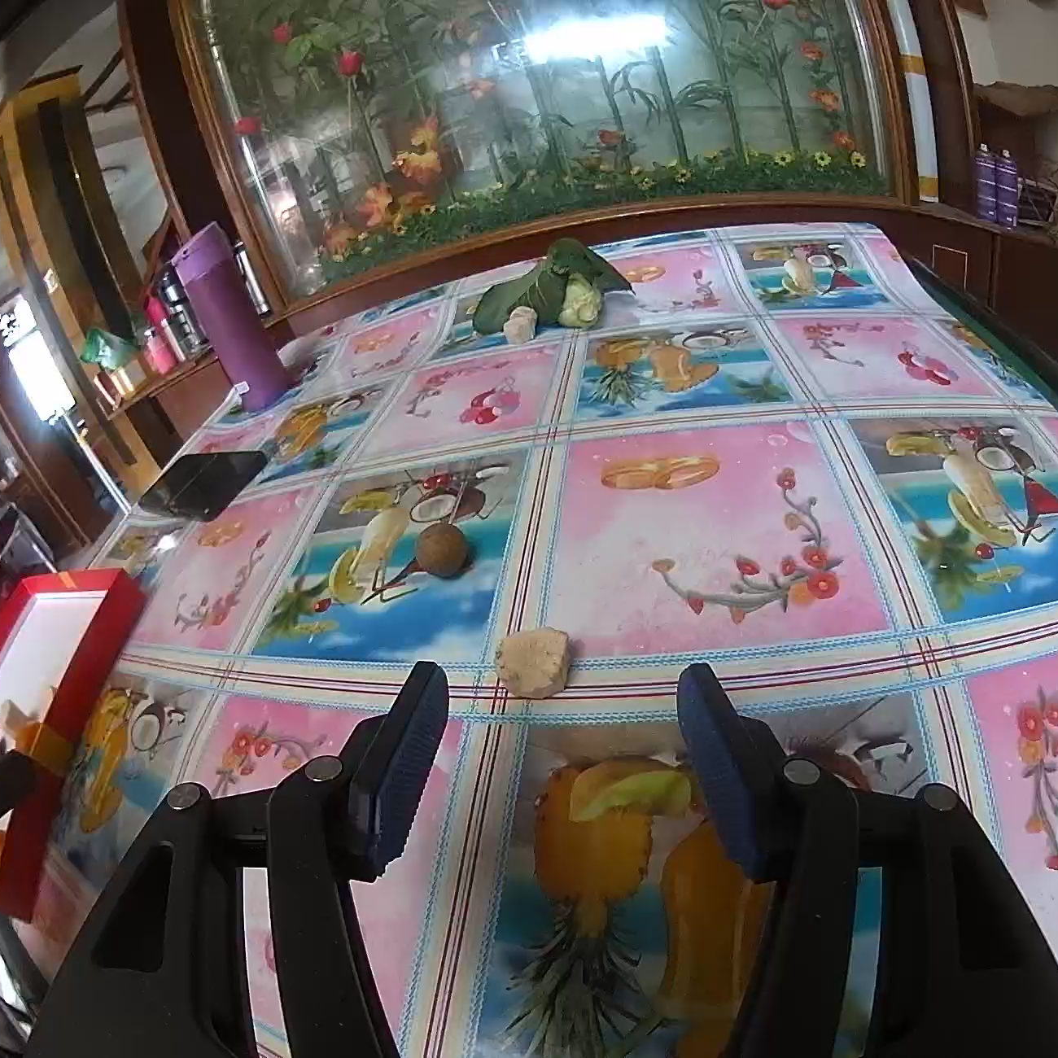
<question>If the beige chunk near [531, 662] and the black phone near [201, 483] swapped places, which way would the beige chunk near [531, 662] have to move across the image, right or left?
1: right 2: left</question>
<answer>2</answer>
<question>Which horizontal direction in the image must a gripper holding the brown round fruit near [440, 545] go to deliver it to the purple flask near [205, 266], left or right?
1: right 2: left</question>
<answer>2</answer>
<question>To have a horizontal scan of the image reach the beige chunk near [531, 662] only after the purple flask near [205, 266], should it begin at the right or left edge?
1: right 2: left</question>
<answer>2</answer>
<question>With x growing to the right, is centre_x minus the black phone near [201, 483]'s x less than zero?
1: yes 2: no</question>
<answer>2</answer>
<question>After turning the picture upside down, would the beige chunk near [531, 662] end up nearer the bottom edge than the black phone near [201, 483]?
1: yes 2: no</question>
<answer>2</answer>
